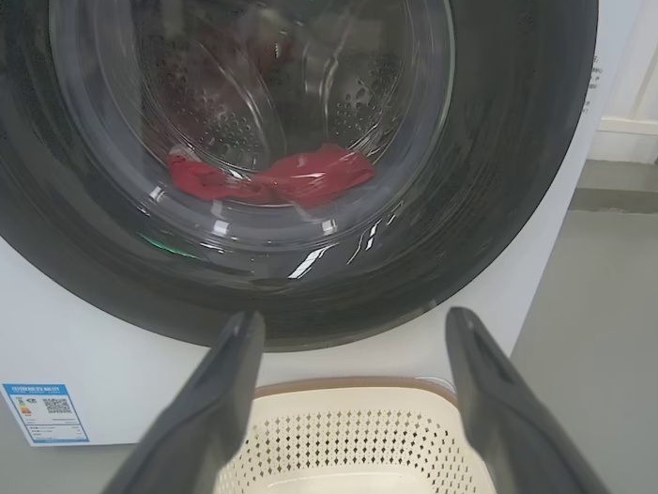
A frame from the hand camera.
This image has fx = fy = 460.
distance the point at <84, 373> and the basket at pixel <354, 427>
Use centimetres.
32.8

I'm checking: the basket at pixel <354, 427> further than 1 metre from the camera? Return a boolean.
false

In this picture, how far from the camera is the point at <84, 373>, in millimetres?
522

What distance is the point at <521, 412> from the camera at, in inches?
2.8

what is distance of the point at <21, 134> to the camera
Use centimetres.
37.1

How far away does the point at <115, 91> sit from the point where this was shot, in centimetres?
42.9

